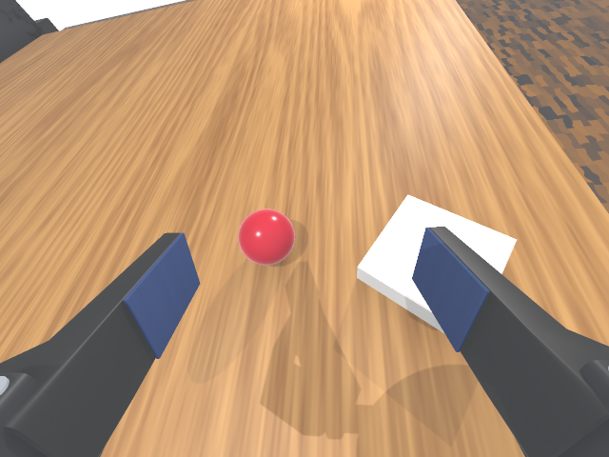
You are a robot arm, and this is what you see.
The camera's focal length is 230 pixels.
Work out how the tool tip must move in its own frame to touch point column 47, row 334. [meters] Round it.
Shift 0.20 m to the left, 0.11 m down and 0.05 m forward.
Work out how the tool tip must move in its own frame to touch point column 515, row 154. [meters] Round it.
Shift 0.17 m to the right, 0.01 m up and 0.12 m forward.
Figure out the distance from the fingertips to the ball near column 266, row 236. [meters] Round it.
Around 0.06 m to the ball near column 266, row 236.
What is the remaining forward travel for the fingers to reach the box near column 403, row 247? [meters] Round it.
About 0.05 m, forward only.
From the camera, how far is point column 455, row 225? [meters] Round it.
About 0.15 m from the camera.
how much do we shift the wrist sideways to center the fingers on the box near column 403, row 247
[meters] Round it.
Maybe 0.06 m to the right.
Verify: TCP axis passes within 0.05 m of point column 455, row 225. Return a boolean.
False
